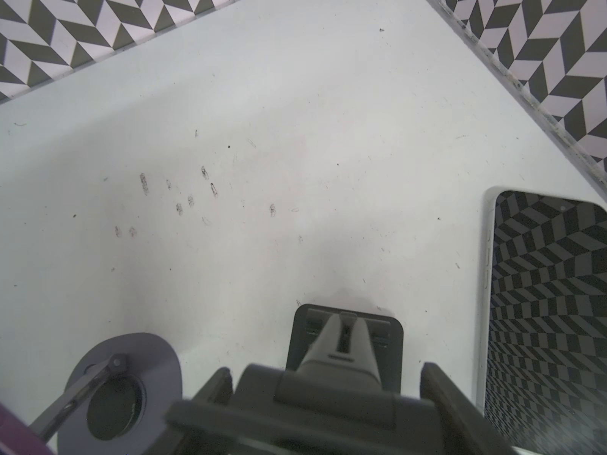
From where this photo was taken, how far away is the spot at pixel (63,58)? About 30 cm.
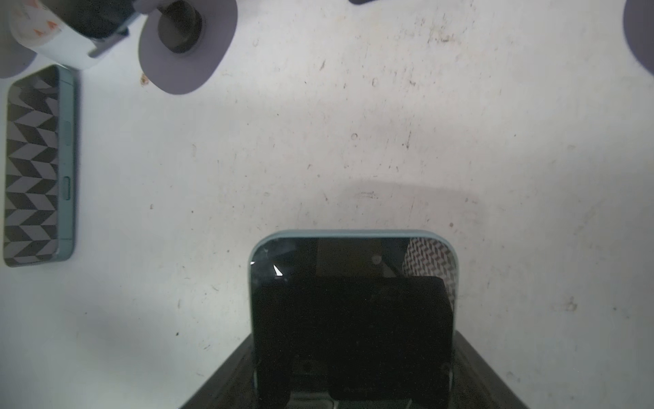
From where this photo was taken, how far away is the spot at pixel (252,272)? About 8 cm.
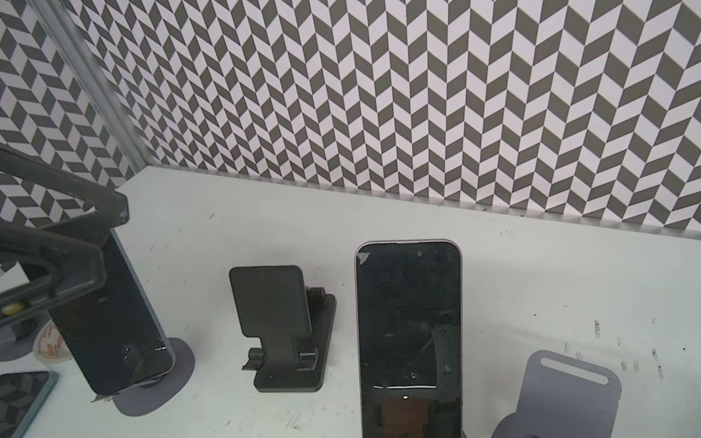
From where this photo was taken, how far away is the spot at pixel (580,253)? About 42 cm.
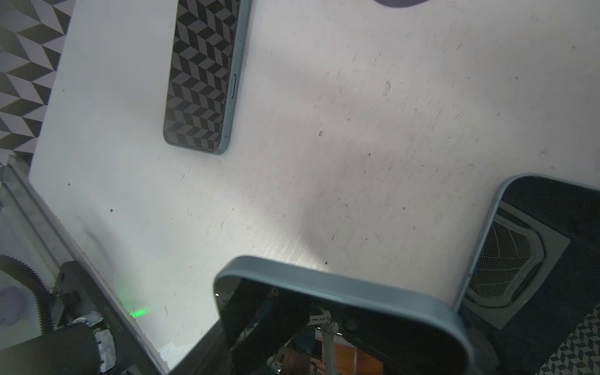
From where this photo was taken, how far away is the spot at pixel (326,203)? About 14 cm.
